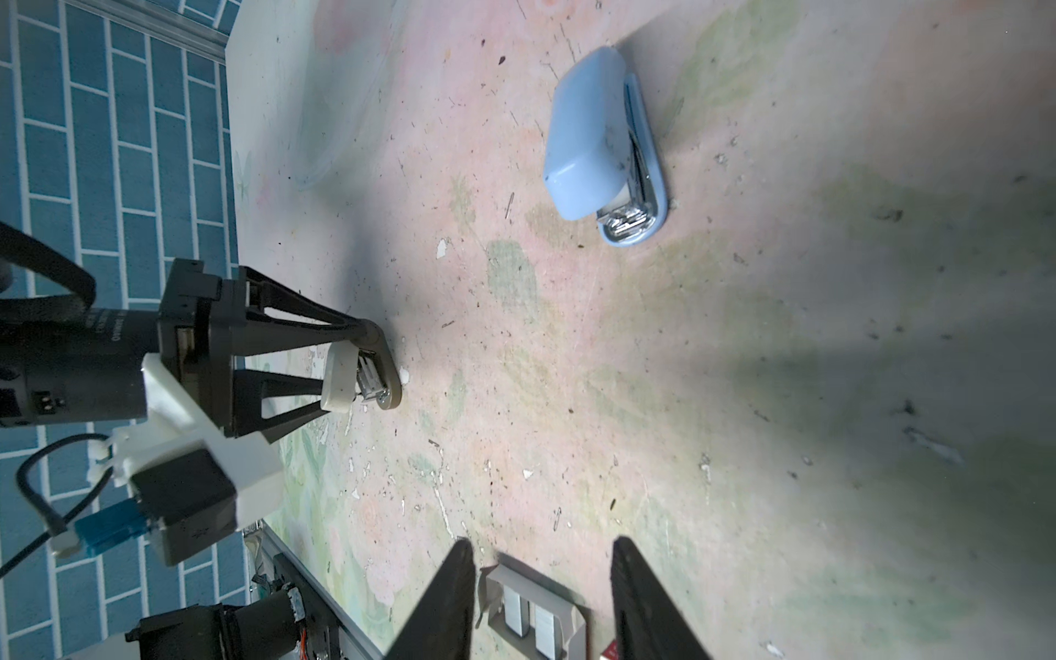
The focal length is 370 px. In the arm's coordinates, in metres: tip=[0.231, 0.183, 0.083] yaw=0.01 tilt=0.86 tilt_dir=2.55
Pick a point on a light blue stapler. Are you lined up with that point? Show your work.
Light blue stapler: at (603, 177)
Going straight down, the gripper lands at: (658, 479)
Offset right in the image ≈ 0.002 m
Offset up in the image ≈ 0.098 m
Image right, in the arm's axes = (cos(yaw), sin(yaw)) = (cos(0.01), sin(0.01)) = (1.000, 0.010)
Image up, in the arm's axes = (-sin(yaw), cos(yaw)) = (-0.010, 1.000)
Move = offset right · image right + offset up · image up = 0.002 · (1.000, 0.010) + 0.098 · (-0.010, 1.000) = (0.001, 0.098) m
New position = tip + move = (0.231, 0.183) + (0.001, 0.098) = (0.232, 0.281) m
Distance to move = √(0.001² + 0.098²) = 0.098 m
Lined up (within 0.02 m)? 0.098 ≥ 0.02, so no
